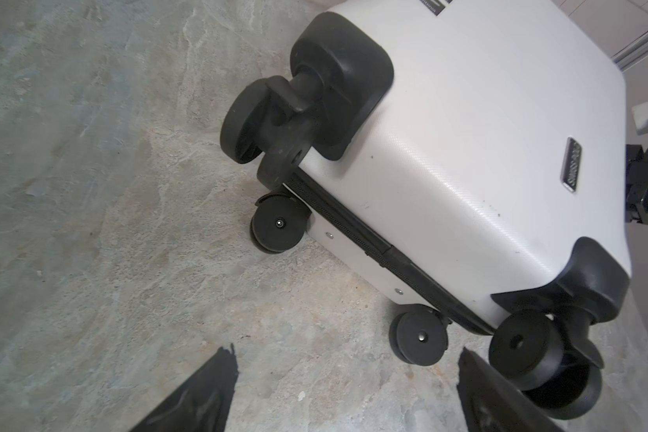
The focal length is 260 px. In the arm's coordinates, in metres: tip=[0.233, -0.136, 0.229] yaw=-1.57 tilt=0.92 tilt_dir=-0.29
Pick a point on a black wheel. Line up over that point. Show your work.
Black wheel: pixel (420, 338)
Spot straight below the gripper: (272, 341)
Offset right in the picture ~ 0.167 m
Offset up in the picture ~ 0.001 m
Picture right, in the arm's axes = (cos(yaw), sin(yaw)) = (cos(-1.57), sin(-1.57)) = (0.001, -1.000)
Picture up, in the arm's axes = (-sin(yaw), cos(yaw)) = (1.000, 0.001)
Move = offset right * picture right + offset up * picture up = 0.167 * (0.001, -1.000) + 0.001 * (1.000, 0.001) = (0.001, -0.167) m
Goal = tip + move = (0.233, -0.136) + (0.001, -0.167) = (0.234, -0.303) m
Distance to move = sqrt(0.001**2 + (-0.167)**2) = 0.167 m
Lined up already (within 0.02 m)? 0.167 >= 0.02, so no
